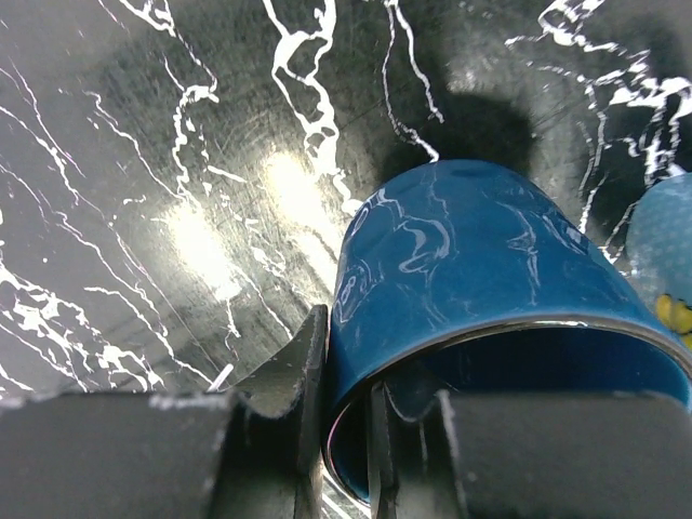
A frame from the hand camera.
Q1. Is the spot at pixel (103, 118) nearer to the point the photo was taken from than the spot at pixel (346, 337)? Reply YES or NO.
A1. NO.

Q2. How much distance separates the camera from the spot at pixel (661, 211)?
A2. 6.3 inches.

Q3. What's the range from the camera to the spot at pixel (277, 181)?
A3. 7.7 inches.

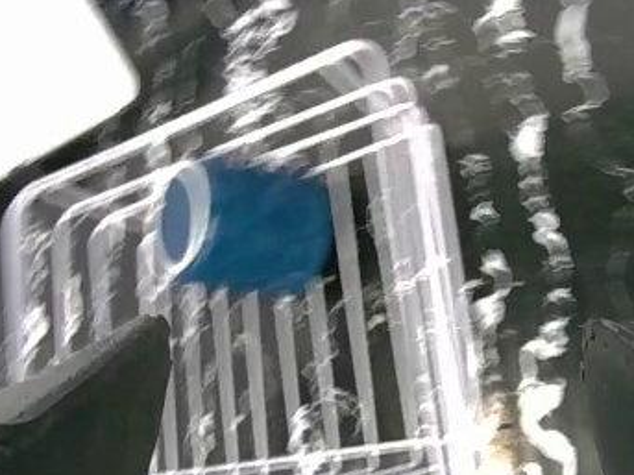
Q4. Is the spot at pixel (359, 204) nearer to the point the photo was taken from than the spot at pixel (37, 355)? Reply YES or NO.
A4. YES.

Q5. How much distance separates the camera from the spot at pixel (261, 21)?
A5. 23.0 inches.

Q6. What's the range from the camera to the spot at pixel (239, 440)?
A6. 21.0 inches.

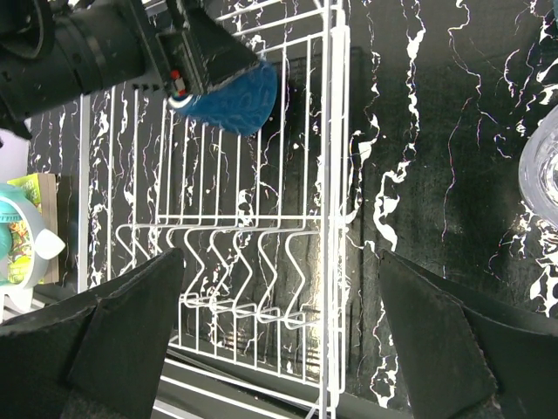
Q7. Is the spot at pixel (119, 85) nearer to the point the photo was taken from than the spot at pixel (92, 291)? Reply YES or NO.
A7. NO.

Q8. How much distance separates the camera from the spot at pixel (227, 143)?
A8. 17.1 inches.

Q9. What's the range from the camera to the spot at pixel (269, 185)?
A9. 15.9 inches.

